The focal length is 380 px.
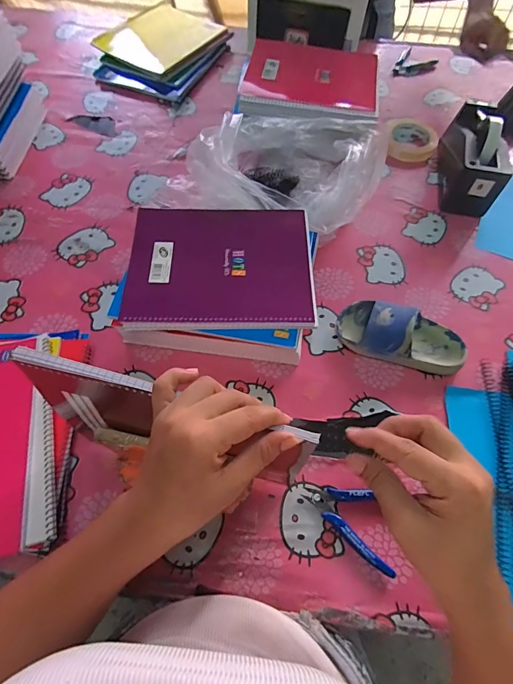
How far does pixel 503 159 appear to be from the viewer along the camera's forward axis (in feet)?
2.041

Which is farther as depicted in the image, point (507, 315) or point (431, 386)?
point (507, 315)

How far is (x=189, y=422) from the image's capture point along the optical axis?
0.244 meters

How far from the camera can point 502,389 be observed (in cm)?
52.0

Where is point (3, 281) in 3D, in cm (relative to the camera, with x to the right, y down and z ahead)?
(-38.8, -9.3, 57.9)

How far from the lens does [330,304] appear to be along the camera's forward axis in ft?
1.919

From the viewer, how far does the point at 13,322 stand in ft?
1.794

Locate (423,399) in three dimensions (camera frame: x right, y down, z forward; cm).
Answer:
(22.4, 7.7, 50.7)

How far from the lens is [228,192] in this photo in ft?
1.946

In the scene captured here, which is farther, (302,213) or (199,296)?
(302,213)

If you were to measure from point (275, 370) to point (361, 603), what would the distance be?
11.15 inches

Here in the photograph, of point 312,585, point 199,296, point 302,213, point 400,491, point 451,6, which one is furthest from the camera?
point 451,6

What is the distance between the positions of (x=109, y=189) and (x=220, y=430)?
60.2 cm

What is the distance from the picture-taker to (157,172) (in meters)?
0.718

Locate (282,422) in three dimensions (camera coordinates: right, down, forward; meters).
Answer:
(0.019, 0.058, 0.276)

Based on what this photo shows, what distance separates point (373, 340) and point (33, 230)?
577 mm

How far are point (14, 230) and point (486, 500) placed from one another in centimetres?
73.1

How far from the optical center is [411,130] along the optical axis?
0.784 m

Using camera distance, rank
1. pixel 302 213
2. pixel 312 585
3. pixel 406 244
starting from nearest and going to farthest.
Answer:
pixel 312 585
pixel 302 213
pixel 406 244

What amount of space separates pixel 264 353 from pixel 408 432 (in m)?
0.282

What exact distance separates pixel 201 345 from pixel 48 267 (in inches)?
11.80

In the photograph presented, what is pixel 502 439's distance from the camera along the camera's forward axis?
48.4cm

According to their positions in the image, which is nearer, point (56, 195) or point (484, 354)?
point (484, 354)
